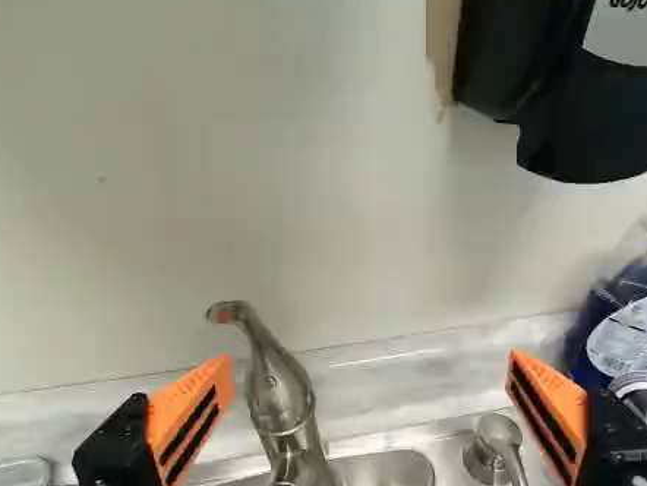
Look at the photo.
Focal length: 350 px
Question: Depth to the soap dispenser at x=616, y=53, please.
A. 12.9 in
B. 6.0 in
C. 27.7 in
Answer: B.

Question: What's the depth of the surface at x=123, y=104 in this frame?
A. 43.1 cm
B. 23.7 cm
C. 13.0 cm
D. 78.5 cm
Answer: B.

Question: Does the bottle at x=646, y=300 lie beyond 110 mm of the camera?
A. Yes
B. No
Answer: A.

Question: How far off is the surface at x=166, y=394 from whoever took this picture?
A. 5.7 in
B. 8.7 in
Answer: A.

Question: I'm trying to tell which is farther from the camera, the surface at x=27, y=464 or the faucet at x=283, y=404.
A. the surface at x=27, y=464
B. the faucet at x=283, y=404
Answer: A.

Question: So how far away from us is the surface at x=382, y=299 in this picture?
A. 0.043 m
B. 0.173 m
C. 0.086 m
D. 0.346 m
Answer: D.

